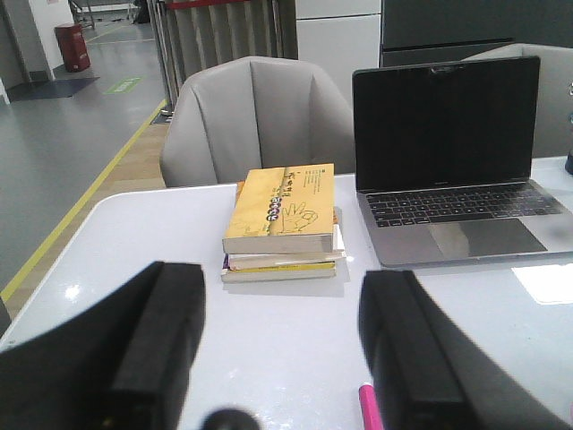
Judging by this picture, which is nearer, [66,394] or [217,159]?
[66,394]

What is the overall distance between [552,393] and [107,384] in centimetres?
46.4

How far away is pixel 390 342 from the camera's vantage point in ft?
0.28

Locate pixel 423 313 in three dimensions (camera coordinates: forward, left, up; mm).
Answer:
(92, -28, -25)

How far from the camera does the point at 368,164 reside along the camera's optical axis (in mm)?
752

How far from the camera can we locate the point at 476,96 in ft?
2.36

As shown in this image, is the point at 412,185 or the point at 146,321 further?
the point at 412,185

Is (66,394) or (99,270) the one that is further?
(99,270)

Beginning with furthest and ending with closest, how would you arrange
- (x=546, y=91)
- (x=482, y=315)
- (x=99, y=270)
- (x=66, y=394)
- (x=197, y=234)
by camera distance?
(x=546, y=91) → (x=197, y=234) → (x=99, y=270) → (x=482, y=315) → (x=66, y=394)

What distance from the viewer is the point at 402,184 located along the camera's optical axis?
2.505 feet

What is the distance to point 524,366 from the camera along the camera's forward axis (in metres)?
0.44

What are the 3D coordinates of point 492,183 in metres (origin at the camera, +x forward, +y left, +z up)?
(0.757, -0.352, 0.020)

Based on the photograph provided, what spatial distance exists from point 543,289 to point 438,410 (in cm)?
55.2

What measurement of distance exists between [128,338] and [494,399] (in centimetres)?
6.3

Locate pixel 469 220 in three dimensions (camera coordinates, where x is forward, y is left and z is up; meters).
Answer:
(0.660, -0.273, -0.039)

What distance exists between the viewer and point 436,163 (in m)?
0.75

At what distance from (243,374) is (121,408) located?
41.8cm

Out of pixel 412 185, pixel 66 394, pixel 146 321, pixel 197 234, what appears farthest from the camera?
pixel 412 185

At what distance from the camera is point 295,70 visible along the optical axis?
1080 mm

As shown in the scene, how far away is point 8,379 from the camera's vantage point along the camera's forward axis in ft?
0.21

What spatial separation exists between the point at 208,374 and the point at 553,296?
16.07 inches

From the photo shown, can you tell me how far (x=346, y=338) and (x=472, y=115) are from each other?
1.460ft

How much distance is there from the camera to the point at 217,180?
3.592 ft
